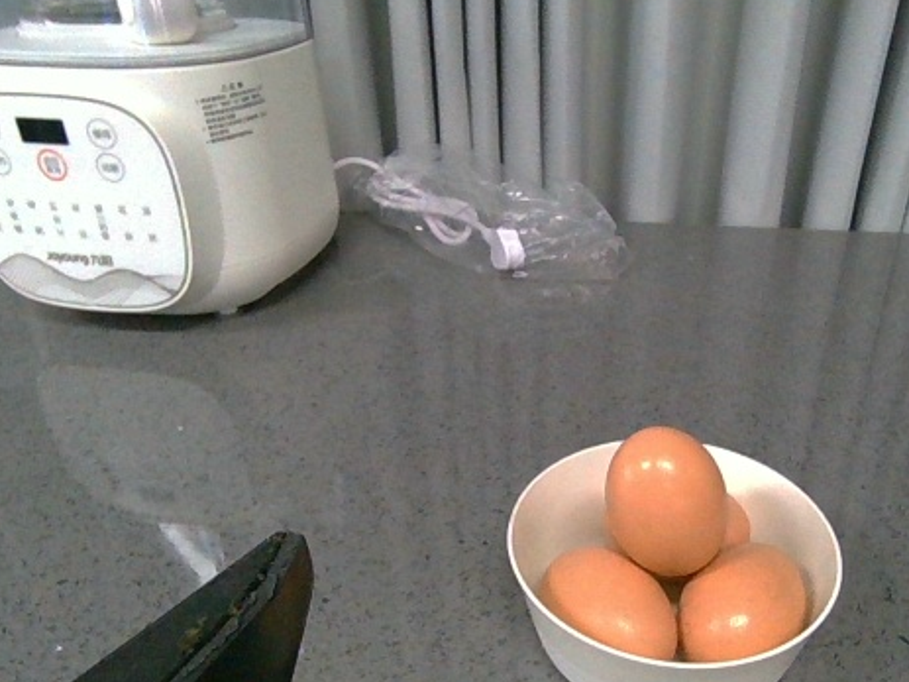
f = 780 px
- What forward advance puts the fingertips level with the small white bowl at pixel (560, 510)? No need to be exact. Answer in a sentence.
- Along the tool axis, the small white bowl at pixel (560, 510) sits beyond the tool tip by 17 cm.
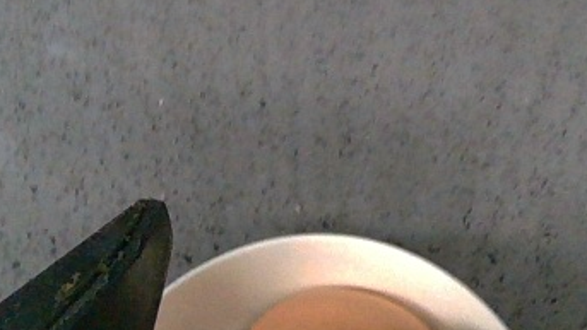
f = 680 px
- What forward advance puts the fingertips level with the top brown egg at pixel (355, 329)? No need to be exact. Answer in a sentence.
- Along the tool axis, the top brown egg at pixel (355, 329) sits beyond the tool tip by 4 cm.
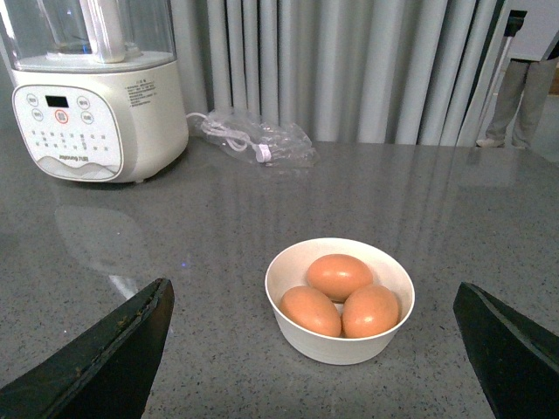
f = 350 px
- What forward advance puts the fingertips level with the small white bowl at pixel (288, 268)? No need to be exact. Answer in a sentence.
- Along the tool axis, the small white bowl at pixel (288, 268) sits beyond the tool tip by 17 cm.
